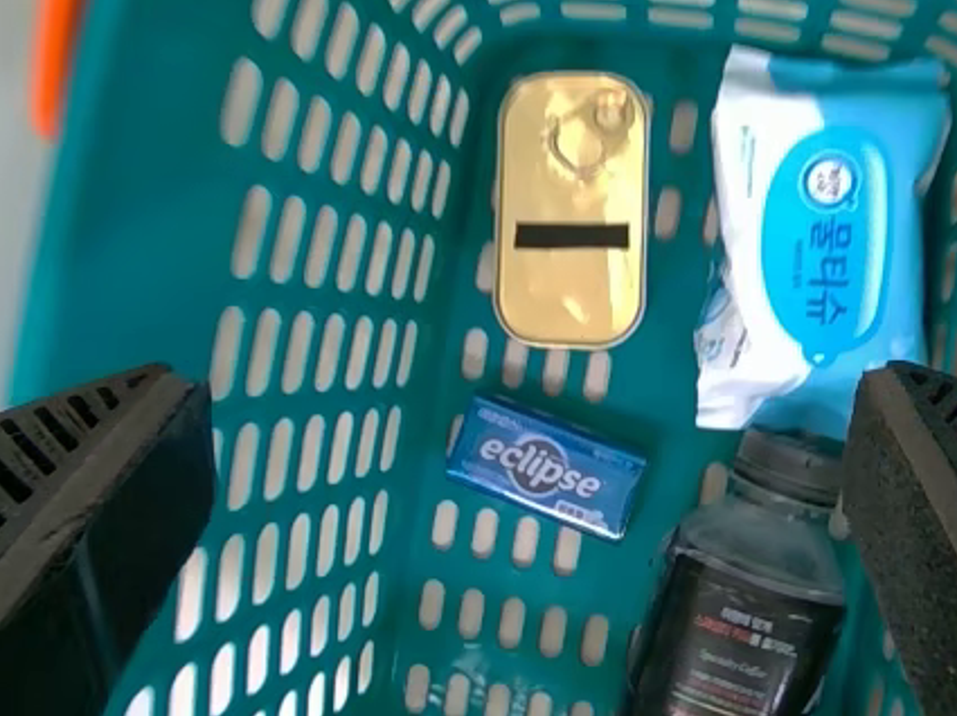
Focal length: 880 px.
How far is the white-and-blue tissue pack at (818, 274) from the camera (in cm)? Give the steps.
Actual span ≈ 13.7 cm
Endpoints: (807, 429), (834, 65)
Span in pixels = √((834 − 807)² + (429 − 65)²) = 365 px
Depth = focal length × actual span / span in pixels = 880 × 13.7 / 365 = 33.0 cm
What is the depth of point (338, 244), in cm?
28.3
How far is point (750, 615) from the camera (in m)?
0.295
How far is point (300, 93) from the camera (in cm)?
24.8
